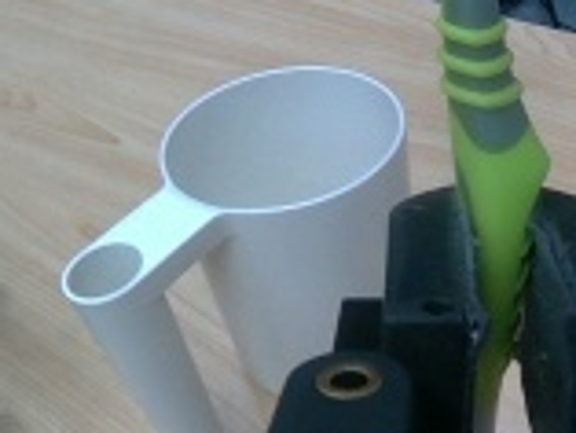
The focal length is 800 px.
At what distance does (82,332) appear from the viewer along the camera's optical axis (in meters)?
0.346

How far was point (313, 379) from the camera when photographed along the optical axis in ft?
0.235

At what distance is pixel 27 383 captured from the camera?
33.2cm

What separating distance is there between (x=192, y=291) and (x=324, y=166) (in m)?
0.093

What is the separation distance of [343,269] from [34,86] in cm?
32.4

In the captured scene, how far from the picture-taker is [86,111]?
469 mm

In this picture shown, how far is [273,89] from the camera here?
279mm

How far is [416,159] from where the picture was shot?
382 mm

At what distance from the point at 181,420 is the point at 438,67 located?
264mm

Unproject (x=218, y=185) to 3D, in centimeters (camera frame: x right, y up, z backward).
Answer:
(-2.3, 1.1, -28.1)

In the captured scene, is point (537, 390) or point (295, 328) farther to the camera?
point (295, 328)

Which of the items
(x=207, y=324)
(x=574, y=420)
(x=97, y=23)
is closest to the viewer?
(x=574, y=420)

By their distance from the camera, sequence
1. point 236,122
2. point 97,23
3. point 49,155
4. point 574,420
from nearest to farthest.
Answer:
point 574,420 → point 236,122 → point 49,155 → point 97,23

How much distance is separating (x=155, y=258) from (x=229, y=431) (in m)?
0.105

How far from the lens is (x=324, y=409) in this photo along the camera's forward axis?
0.068 metres

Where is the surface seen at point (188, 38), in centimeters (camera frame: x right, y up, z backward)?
(-5.9, 11.1, -51.4)

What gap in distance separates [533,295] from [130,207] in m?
0.324

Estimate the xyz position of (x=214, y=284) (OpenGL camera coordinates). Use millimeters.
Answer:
(-22, -21, -257)

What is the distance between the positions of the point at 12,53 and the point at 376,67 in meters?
0.240

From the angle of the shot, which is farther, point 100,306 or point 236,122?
point 236,122

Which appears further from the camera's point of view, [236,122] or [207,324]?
[207,324]

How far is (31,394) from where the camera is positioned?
32.7cm

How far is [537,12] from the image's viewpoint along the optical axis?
1.614 metres
